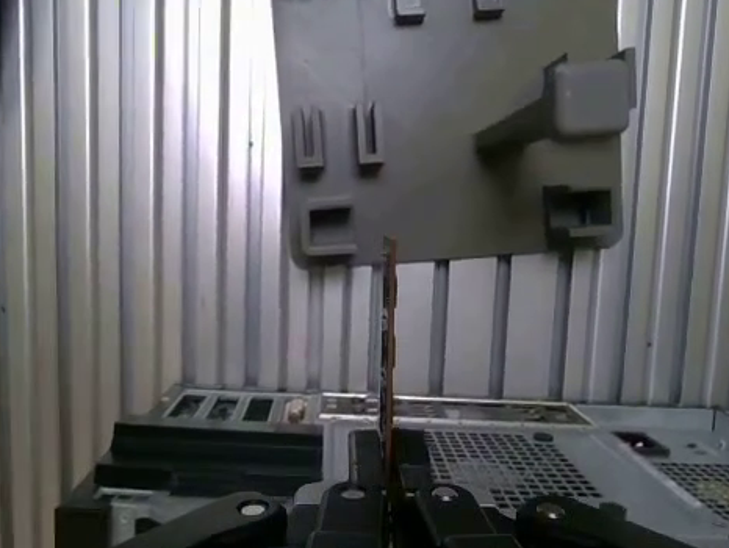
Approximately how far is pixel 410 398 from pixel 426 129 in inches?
6.53

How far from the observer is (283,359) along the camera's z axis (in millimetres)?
389

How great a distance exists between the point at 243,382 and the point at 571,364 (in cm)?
21.0

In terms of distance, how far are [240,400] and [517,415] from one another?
0.164 metres

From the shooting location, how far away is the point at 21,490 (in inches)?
15.08

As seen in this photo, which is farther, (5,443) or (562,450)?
(5,443)

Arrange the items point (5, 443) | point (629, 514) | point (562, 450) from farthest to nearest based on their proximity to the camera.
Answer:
1. point (5, 443)
2. point (562, 450)
3. point (629, 514)

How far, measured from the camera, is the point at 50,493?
38.4 cm

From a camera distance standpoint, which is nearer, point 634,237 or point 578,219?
point 578,219

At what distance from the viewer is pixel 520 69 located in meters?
0.376

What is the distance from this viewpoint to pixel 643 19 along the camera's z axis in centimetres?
38.6

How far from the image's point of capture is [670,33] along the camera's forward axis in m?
0.387

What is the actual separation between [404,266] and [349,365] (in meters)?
0.071

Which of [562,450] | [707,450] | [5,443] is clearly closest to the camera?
[562,450]

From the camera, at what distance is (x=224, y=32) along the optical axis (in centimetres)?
36.8

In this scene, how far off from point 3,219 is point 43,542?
21.0 cm

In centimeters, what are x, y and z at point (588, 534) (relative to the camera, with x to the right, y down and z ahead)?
(3.8, 4.4, 10.4)

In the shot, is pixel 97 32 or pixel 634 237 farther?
pixel 634 237

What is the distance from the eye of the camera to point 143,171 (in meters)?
0.371

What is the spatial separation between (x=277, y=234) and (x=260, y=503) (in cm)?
28.0

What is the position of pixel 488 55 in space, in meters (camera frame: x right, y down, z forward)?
(0.074, -0.130, 0.374)

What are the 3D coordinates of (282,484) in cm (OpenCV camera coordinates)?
(-3.2, 8.2, 23.9)

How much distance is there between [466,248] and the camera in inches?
15.18
